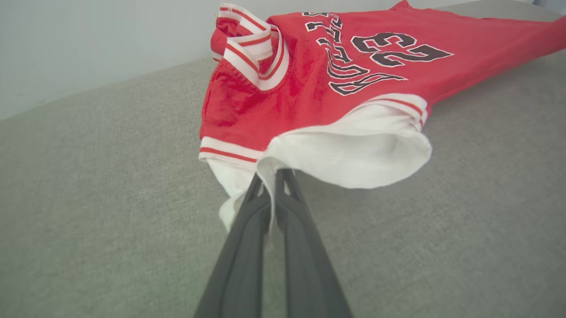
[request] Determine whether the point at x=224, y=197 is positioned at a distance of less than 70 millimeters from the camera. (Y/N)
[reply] N
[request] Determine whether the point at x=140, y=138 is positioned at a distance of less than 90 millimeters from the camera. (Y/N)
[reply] N
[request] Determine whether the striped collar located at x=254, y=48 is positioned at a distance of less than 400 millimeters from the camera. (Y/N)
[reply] Y
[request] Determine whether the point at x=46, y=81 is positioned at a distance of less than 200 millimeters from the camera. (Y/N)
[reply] N
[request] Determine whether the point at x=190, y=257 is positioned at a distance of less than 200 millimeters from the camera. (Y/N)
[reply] Y
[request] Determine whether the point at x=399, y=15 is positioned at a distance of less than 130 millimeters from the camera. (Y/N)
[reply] N
